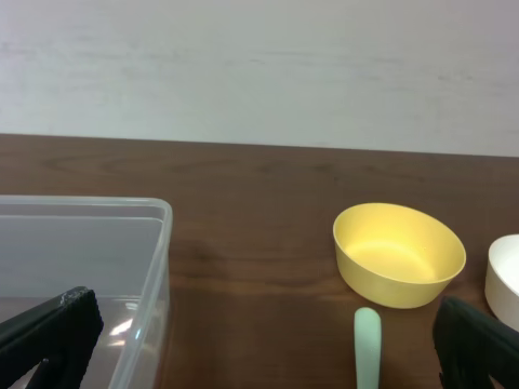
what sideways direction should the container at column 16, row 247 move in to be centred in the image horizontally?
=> Right.
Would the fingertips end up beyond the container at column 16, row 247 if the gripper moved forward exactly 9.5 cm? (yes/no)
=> No.
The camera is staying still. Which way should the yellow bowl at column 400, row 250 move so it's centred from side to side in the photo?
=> Left.
